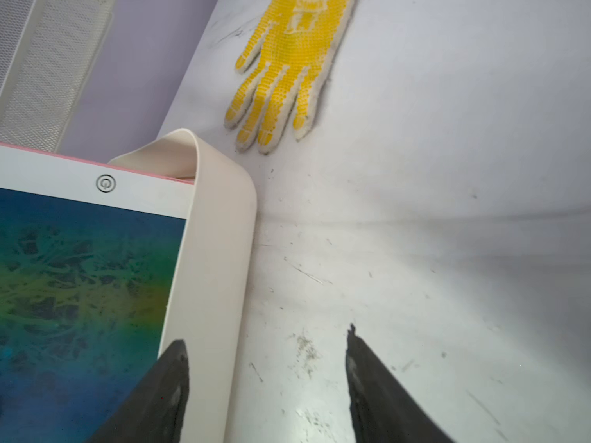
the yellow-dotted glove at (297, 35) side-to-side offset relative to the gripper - Right: 3 cm
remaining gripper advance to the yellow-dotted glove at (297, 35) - 24 cm
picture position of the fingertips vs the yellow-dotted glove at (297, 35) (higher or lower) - Lower
